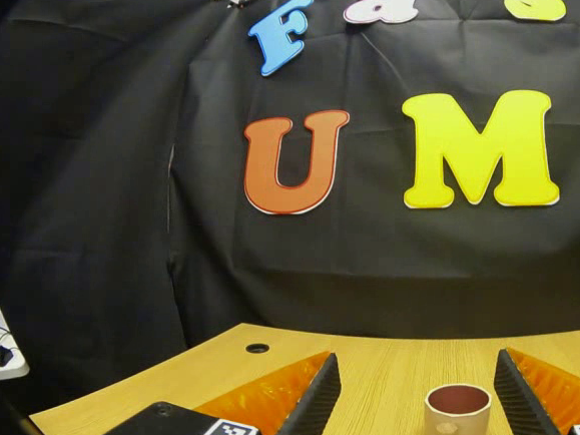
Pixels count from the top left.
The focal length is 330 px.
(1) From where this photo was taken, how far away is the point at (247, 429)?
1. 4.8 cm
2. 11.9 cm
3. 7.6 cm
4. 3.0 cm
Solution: 3. 7.6 cm
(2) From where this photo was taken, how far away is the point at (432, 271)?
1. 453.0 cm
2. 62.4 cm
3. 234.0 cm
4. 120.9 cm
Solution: 2. 62.4 cm
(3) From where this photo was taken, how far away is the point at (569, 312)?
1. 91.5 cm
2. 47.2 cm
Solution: 2. 47.2 cm
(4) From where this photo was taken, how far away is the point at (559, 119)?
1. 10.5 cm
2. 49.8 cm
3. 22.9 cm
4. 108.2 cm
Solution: 2. 49.8 cm
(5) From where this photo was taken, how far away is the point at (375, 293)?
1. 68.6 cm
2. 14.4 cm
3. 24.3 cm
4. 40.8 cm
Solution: 1. 68.6 cm
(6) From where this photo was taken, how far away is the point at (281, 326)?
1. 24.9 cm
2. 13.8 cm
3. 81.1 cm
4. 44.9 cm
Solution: 3. 81.1 cm
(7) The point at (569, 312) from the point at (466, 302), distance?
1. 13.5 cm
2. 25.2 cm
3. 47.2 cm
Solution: 2. 25.2 cm
